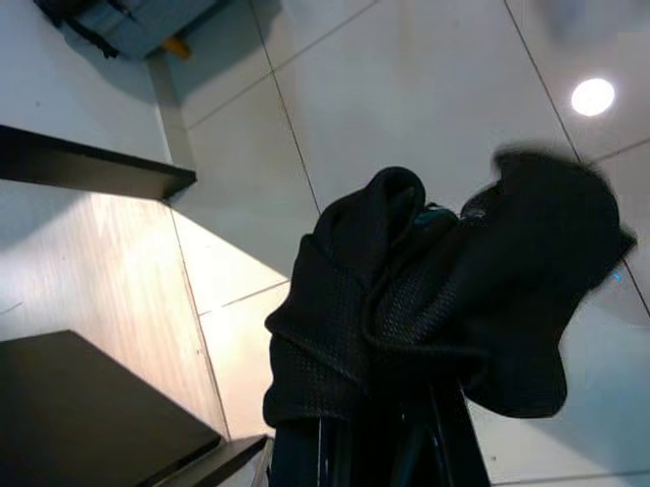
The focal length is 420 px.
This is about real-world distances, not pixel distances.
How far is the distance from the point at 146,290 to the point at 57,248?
46.7 cm

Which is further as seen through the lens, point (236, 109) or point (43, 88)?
point (236, 109)

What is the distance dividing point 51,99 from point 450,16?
886 millimetres

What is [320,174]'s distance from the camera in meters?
1.026

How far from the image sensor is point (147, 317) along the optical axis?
1.261 m

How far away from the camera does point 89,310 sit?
54.11 inches

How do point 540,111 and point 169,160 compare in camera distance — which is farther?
point 169,160

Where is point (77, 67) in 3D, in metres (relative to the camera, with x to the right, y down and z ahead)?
(-0.591, -0.414, 0.969)

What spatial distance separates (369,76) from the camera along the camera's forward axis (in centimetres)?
97.6

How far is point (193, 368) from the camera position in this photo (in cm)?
118.1

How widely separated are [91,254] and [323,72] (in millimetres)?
970

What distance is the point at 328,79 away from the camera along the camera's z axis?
101.8 cm

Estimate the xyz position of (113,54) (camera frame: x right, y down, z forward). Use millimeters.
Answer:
(-524, -459, 1001)

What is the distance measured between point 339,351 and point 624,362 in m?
0.878

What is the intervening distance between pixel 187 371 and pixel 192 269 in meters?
0.296

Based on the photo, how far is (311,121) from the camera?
1.036 meters

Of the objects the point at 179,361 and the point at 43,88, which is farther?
the point at 179,361

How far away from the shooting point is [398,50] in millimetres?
949

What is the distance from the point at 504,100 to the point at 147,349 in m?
1.177

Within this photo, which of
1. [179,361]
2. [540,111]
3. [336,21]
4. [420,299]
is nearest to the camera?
[420,299]

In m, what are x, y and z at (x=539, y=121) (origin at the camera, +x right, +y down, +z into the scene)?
(0.430, -0.249, 0.841)

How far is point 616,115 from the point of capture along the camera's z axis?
2.598ft

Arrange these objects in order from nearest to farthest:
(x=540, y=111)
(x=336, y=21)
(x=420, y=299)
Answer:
(x=420, y=299)
(x=540, y=111)
(x=336, y=21)
